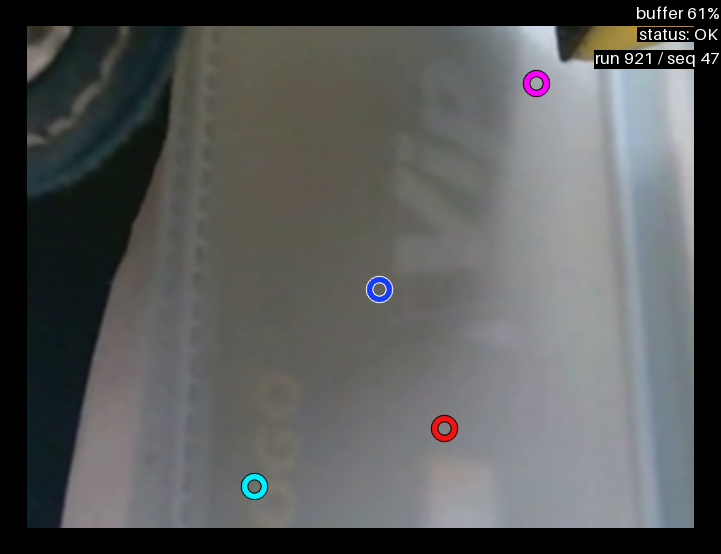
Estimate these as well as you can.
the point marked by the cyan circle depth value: 76 mm
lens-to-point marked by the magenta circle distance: 112 mm
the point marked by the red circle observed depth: 90 mm
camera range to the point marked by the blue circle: 90 mm
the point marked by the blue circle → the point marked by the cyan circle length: 25 mm
